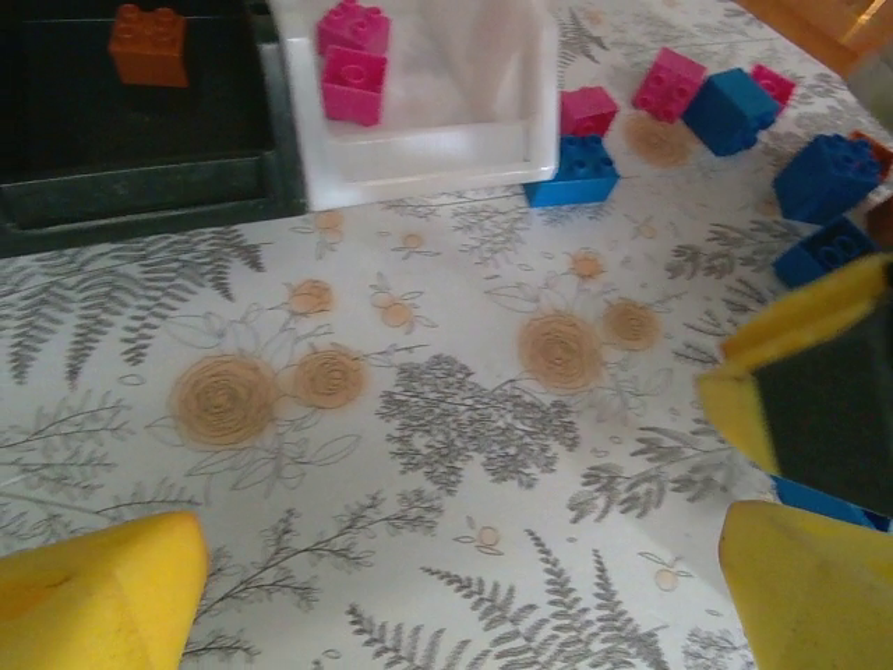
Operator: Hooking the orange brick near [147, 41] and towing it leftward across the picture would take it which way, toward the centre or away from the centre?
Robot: away from the centre
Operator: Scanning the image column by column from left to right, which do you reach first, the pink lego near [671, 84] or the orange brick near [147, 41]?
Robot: the orange brick
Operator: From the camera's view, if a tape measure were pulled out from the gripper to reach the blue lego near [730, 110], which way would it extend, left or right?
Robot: right
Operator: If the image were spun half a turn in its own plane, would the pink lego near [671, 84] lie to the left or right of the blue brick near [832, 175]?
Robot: right
